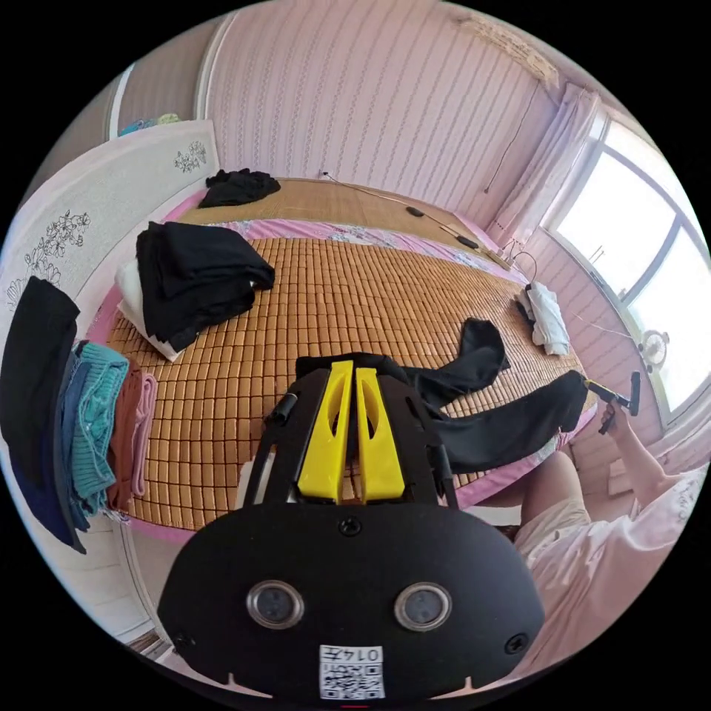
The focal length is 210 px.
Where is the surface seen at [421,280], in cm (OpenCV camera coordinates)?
(24.1, -31.1, 73.1)

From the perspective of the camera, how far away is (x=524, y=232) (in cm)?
137.8

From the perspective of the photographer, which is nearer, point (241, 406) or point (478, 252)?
point (241, 406)

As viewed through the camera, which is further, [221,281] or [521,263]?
[521,263]

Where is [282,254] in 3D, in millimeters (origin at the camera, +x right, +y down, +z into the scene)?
(-254, -368, 626)

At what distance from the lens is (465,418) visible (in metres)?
0.457

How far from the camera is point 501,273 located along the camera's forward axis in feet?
3.463

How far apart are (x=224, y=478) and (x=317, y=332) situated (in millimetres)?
373

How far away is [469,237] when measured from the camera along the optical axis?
124.7 cm

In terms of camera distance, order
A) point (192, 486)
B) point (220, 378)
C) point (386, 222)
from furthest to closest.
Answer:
point (386, 222), point (220, 378), point (192, 486)

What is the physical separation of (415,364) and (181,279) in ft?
1.866

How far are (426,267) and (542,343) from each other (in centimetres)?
62.4

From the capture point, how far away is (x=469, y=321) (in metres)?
0.670

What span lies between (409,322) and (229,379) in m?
0.492

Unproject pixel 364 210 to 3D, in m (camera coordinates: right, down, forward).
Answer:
(0.044, -0.882, 1.021)

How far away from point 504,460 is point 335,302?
0.608m

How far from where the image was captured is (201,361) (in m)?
0.380

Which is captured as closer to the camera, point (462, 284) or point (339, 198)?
point (462, 284)

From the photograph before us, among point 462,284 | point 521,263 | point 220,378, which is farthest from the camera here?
point 521,263

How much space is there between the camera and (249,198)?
837 mm

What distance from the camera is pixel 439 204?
1.596 metres

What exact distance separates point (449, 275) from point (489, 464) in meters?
0.758

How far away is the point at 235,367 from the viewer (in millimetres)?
393
